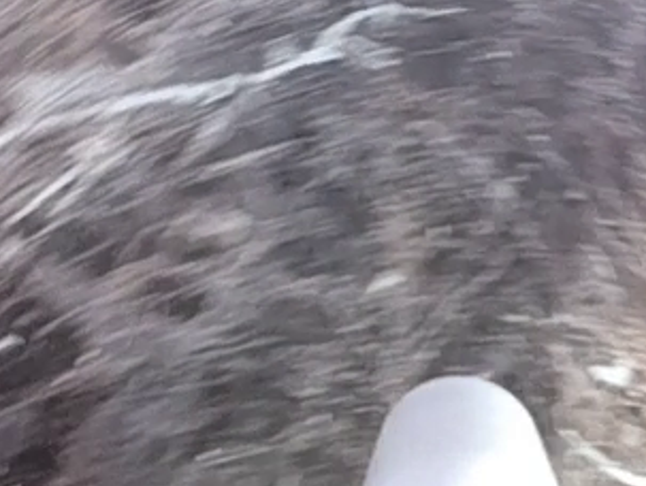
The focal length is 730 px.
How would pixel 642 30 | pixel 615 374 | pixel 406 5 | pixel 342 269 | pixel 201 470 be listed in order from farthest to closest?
pixel 642 30
pixel 406 5
pixel 615 374
pixel 342 269
pixel 201 470

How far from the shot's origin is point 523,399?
0.735 feet

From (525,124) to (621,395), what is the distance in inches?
4.64

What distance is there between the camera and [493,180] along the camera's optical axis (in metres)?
0.268

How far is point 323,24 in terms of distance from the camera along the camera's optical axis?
0.268 metres

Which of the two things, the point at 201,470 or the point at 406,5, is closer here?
the point at 201,470

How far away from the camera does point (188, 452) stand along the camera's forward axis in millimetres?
175

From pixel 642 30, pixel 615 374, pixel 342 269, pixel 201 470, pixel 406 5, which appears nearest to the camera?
pixel 201 470

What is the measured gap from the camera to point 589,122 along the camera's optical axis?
0.314 metres

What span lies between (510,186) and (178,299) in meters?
0.139

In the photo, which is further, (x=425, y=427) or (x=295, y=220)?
(x=295, y=220)

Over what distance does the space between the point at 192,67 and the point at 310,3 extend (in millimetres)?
64

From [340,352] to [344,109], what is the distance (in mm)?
90

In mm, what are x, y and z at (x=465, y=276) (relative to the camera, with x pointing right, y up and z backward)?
(47, -11, -240)

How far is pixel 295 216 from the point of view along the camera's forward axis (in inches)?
8.74

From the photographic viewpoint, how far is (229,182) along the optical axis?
0.714 ft

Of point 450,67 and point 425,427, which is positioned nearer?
point 425,427

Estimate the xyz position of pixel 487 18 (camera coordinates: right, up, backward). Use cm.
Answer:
(7.4, 10.3, -31.9)

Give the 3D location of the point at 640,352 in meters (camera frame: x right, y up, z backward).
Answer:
(0.119, -0.043, -0.258)

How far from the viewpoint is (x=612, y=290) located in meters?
0.267

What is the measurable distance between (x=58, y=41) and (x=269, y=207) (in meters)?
0.085

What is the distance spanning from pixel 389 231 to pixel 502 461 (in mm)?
166

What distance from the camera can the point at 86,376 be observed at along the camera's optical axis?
0.568ft
